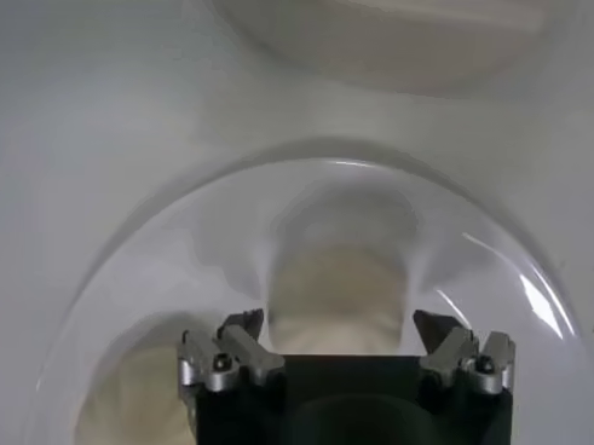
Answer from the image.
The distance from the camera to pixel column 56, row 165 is 25.9 centimetres.
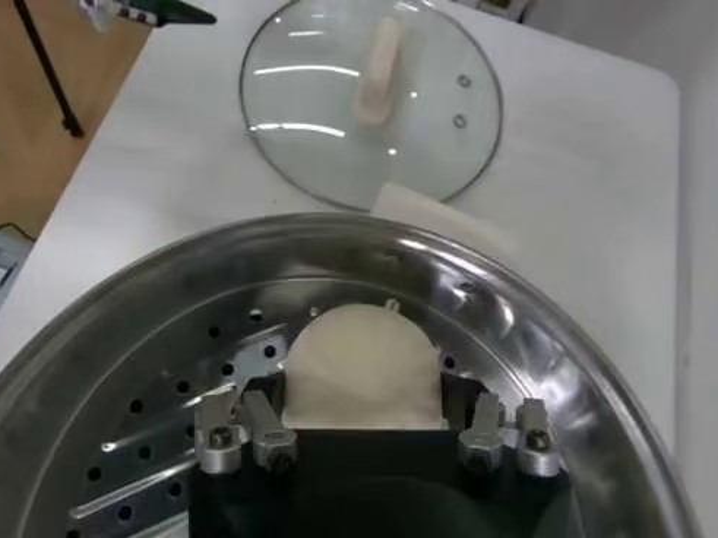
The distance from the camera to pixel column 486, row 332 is 26.2 centimetres.
